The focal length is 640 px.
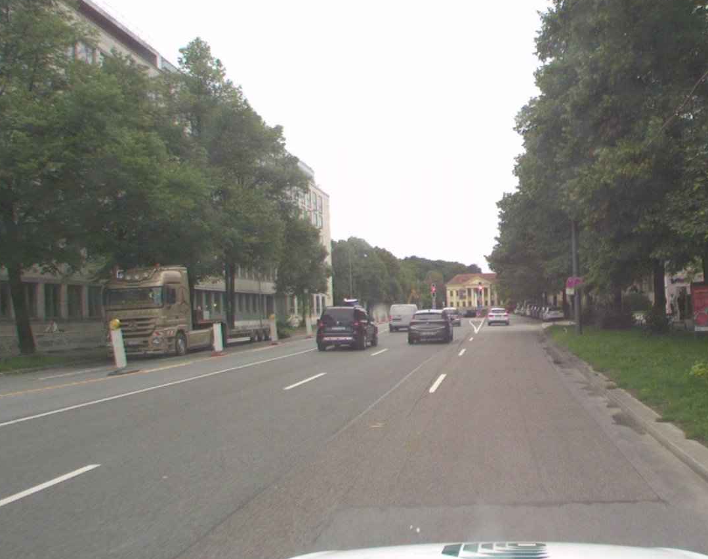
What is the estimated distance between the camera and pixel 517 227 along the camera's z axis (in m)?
32.5

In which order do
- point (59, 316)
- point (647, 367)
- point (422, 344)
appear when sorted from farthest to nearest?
1. point (59, 316)
2. point (422, 344)
3. point (647, 367)

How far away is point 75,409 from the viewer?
11265 millimetres

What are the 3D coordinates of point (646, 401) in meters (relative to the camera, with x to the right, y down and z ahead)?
(4.13, 1.69, 8.27)

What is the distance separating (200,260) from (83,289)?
560 inches

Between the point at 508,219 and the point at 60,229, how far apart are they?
65.2ft

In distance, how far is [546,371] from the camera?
46.1 feet

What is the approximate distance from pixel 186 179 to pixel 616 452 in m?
24.9

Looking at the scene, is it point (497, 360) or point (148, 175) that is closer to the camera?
point (497, 360)

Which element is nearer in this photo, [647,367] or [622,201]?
[647,367]

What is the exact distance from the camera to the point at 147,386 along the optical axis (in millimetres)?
14712

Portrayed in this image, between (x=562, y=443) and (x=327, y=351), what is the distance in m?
17.9

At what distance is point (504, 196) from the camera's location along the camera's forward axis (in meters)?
32.9

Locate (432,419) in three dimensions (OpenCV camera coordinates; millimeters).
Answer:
(1145, 1907, 8680)

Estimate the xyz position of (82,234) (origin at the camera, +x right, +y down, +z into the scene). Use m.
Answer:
(-10.35, -1.69, 28.33)

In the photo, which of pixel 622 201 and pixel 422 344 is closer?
pixel 622 201

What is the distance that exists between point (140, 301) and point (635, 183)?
2043cm

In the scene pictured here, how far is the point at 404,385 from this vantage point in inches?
500

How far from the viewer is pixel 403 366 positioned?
55.0 ft

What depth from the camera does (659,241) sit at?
1574 cm

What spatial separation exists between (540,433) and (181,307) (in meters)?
23.6

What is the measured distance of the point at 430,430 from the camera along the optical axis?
785 cm

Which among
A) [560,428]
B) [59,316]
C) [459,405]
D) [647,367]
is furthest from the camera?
[59,316]
